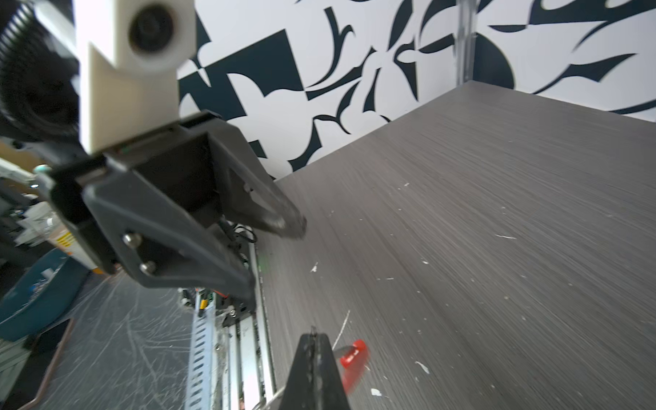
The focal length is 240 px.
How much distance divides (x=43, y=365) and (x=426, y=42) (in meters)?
1.113

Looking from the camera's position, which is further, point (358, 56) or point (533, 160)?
point (358, 56)

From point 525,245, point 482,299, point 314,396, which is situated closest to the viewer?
point 314,396

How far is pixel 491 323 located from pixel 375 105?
60.5cm

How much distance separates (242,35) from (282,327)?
572mm

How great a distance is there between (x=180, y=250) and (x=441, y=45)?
2.777ft

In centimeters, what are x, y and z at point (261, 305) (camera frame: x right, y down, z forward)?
(-11.3, 15.8, 40.4)

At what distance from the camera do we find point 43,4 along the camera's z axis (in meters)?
0.085

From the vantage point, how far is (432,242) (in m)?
0.396

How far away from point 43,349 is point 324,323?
0.592m

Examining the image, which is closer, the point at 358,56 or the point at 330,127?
the point at 358,56

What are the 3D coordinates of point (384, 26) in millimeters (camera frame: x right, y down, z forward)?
(142, -430, 640)

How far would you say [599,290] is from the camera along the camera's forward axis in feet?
0.967

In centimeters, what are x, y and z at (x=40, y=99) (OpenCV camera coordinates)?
(-16.3, -5.6, 12.8)

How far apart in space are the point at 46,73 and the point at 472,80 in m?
0.879

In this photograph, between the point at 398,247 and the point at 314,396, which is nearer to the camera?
the point at 314,396

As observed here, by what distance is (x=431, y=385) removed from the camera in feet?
0.892

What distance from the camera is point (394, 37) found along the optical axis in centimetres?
66.2

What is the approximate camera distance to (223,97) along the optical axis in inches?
23.14

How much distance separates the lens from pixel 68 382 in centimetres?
39.4

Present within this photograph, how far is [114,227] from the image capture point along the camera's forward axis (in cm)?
11.0

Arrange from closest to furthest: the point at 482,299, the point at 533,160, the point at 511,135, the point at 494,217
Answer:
1. the point at 482,299
2. the point at 494,217
3. the point at 533,160
4. the point at 511,135

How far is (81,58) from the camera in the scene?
0.292 feet
